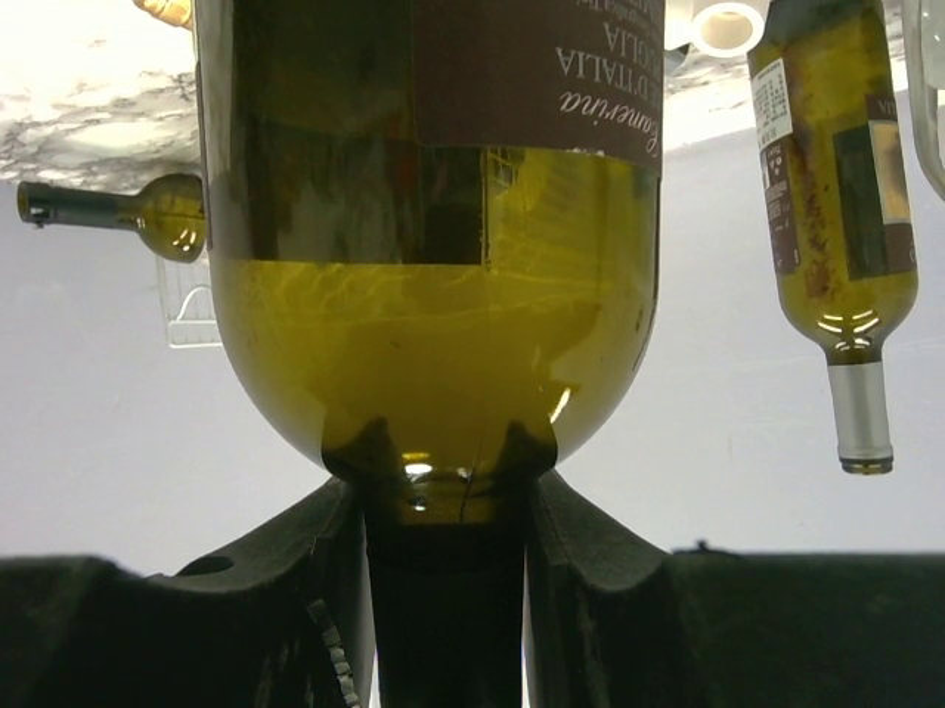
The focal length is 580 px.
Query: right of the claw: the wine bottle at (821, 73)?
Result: Yes.
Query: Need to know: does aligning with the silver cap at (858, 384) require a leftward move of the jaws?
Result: No.
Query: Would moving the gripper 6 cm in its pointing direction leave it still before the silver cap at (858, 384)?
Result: Yes.
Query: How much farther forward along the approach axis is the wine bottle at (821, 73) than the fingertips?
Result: 0.257 m.
